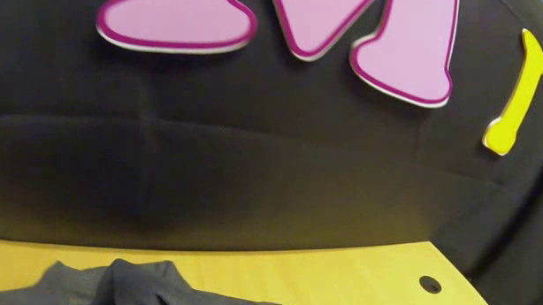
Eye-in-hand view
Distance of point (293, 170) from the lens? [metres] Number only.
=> 0.315
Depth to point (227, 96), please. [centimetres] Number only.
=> 24.0
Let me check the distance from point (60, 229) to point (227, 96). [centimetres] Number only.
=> 29.3
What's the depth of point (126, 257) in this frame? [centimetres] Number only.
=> 34.6
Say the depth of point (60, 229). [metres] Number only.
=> 0.285
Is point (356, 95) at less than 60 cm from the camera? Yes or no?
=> Yes.
